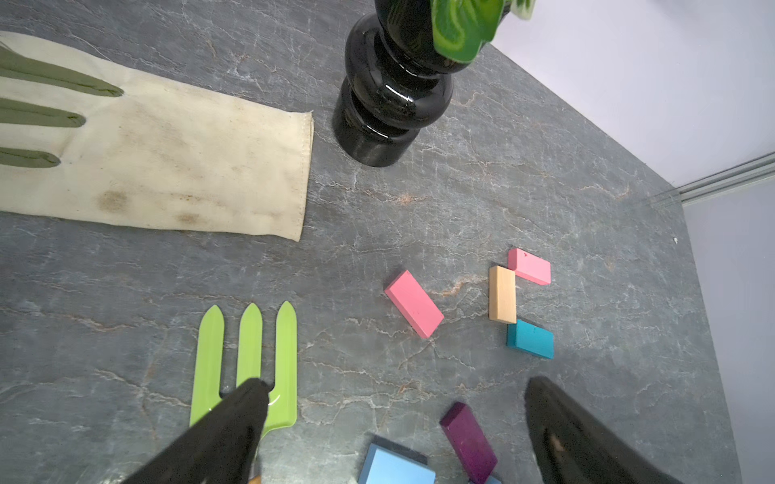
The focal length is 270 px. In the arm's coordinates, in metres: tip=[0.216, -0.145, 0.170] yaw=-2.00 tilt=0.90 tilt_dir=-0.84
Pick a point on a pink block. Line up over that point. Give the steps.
Pink block: pixel (405, 291)
Where the gripper would land: (307, 361)
Gap right in the image ~ 0.085 m
Gap up in the image ~ 0.057 m
Image right, in the arm's axes = (cos(yaw), sin(yaw)) = (cos(-2.00), sin(-2.00)) = (-0.416, -0.909)
Image up, in the arm's axes = (-sin(yaw), cos(yaw)) = (0.909, -0.416)
Move = gap right * image right + gap up * image up = 0.085 * (-0.416, -0.909) + 0.057 * (0.909, -0.416) = (0.016, -0.101) m
Target = tip + move = (0.216, -0.145) + (0.016, -0.101) = (0.232, -0.246) m
Distance to move = sqrt(0.016**2 + (-0.101)**2) = 0.102 m
Already lined up (within 0.02 m)? 0.102 >= 0.02, so no
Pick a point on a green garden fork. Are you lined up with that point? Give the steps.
Green garden fork: pixel (206, 397)
Where the gripper would land: (307, 361)
Gap right in the image ~ -0.070 m
Gap up in the image ~ -0.020 m
Image right, in the arm's axes = (cos(yaw), sin(yaw)) = (cos(-2.00), sin(-2.00)) = (-0.416, -0.909)
Image up, in the arm's axes = (-sin(yaw), cos(yaw)) = (0.909, -0.416)
Move = gap right * image right + gap up * image up = -0.070 * (-0.416, -0.909) + (-0.020) * (0.909, -0.416) = (0.011, 0.072) m
Target = tip + move = (0.216, -0.145) + (0.011, 0.072) = (0.227, -0.073) m
Distance to move = sqrt(0.011**2 + 0.072**2) = 0.073 m
Lined up (within 0.02 m)? 0.073 >= 0.02, so no
